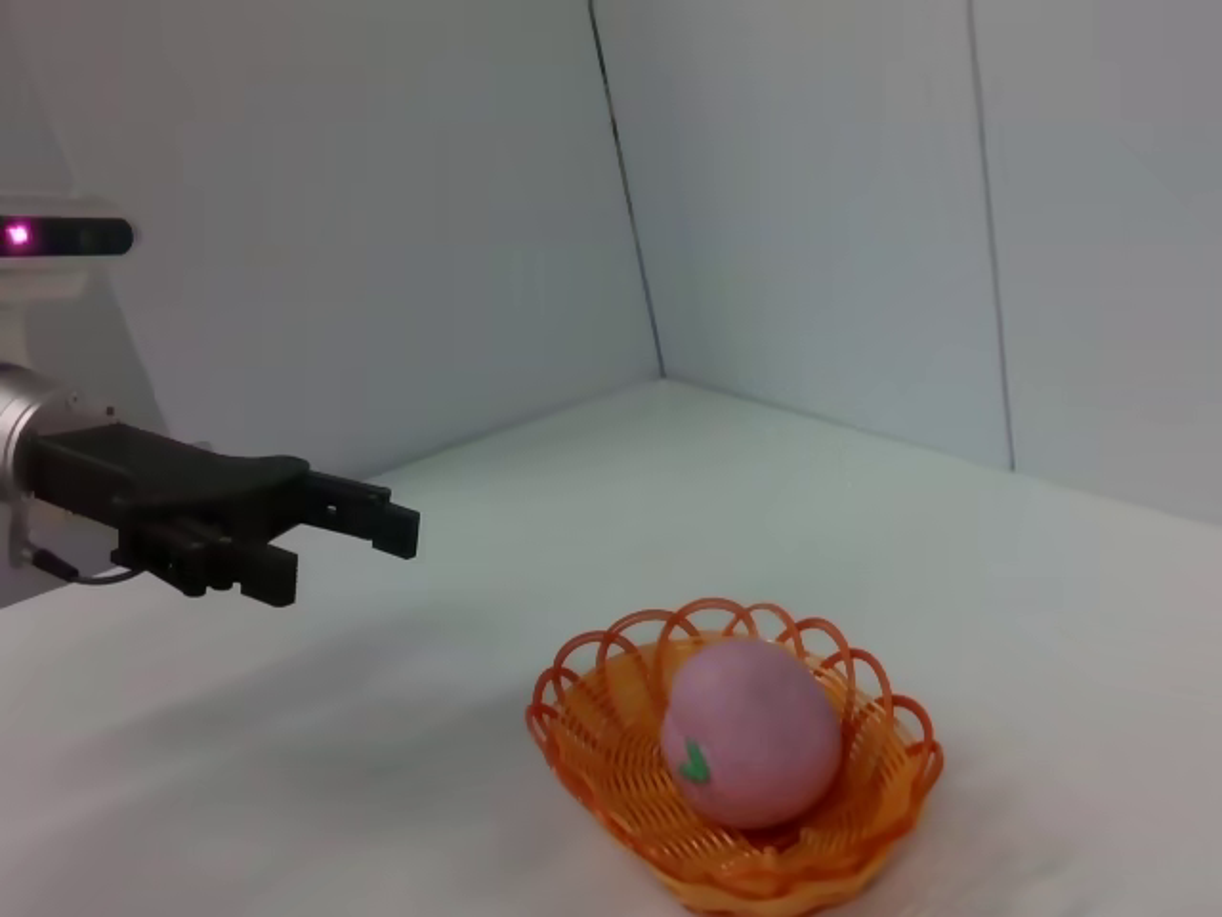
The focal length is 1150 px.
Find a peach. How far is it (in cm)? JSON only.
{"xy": [751, 726], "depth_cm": 39.0}
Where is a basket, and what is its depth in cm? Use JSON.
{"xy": [587, 734], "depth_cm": 46.7}
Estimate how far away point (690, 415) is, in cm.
88.2
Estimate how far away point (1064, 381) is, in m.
0.601
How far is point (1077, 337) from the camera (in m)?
0.583
